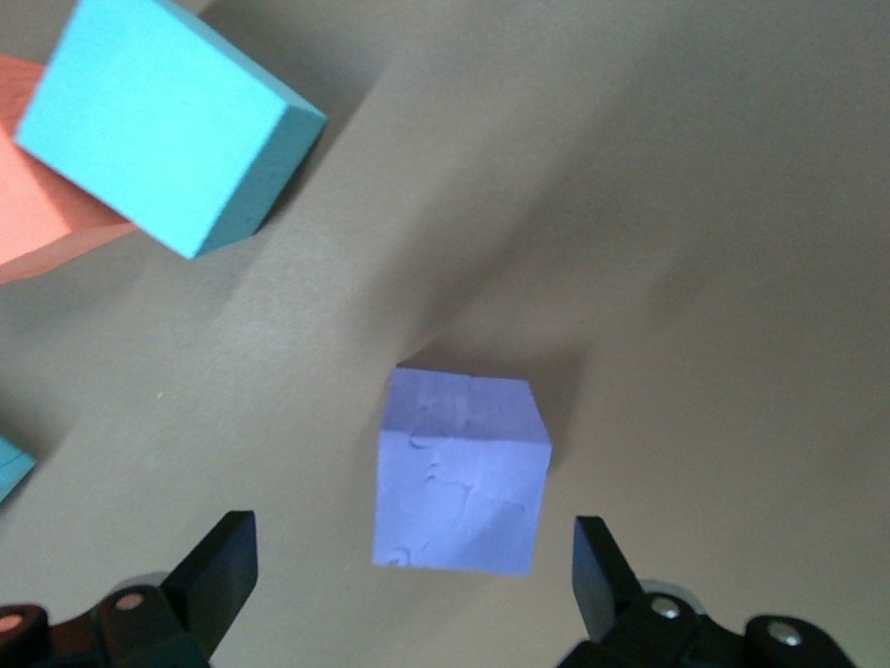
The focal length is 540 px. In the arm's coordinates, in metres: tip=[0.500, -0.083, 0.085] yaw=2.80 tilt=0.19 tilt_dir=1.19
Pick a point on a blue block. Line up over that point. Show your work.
Blue block: at (149, 110)
Going straight down, the gripper lands at: (421, 482)
Gap right in the picture ≈ -0.077 m
Gap up in the picture ≈ 0.129 m
Picture right, in the arm's axes = (cos(yaw), sin(yaw)) = (cos(2.80), sin(2.80)) = (-0.942, 0.335)
Picture up, in the arm's axes = (-sin(yaw), cos(yaw)) = (-0.335, -0.942)
Move = gap right · picture right + gap up · picture up = -0.077 · (-0.942, 0.335) + 0.129 · (-0.335, -0.942) = (0.029, -0.147) m
Target = tip + move = (0.500, -0.083) + (0.029, -0.147) = (0.529, -0.230) m
Distance to move = √(0.029² + (-0.147)²) = 0.150 m
Lined up before the move (within 0.02 m)? 0.150 ≥ 0.02, so no
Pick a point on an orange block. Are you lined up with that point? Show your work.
Orange block: at (53, 221)
Going straight down, the gripper lands at: (421, 482)
Gap right in the picture ≈ -0.114 m
Gap up in the picture ≈ 0.097 m
Picture right, in the arm's axes = (cos(yaw), sin(yaw)) = (cos(2.80), sin(2.80)) = (-0.942, 0.335)
Picture up, in the arm's axes = (-sin(yaw), cos(yaw)) = (-0.335, -0.942)
Move = gap right · picture right + gap up · picture up = -0.114 · (-0.942, 0.335) + 0.097 · (-0.335, -0.942) = (0.075, -0.130) m
Target = tip + move = (0.500, -0.083) + (0.075, -0.130) = (0.575, -0.213) m
Distance to move = √(0.075² + (-0.130)²) = 0.150 m
Lined up (within 0.02 m)? 0.150 ≥ 0.02, so no
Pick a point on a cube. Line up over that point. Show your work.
Cube: at (17, 462)
Going straight down, the gripper lands at: (421, 482)
Gap right in the picture ≈ -0.196 m
Gap up in the picture ≈ -0.017 m (measured in the arm's xy plane; from this camera angle, the point appears above the landing spot)
Picture right, in the arm's axes = (cos(yaw), sin(yaw)) = (cos(2.80), sin(2.80)) = (-0.942, 0.335)
Picture up, in the arm's axes = (-sin(yaw), cos(yaw)) = (-0.335, -0.942)
Move = gap right · picture right + gap up · picture up = -0.196 · (-0.942, 0.335) + (-0.017) · (-0.335, -0.942) = (0.190, -0.050) m
Target = tip + move = (0.500, -0.083) + (0.190, -0.050) = (0.690, -0.133) m
Distance to move = √(0.190² + (-0.050)²) = 0.196 m
Lined up before the move (within 0.02 m)? 0.196 ≥ 0.02, so no
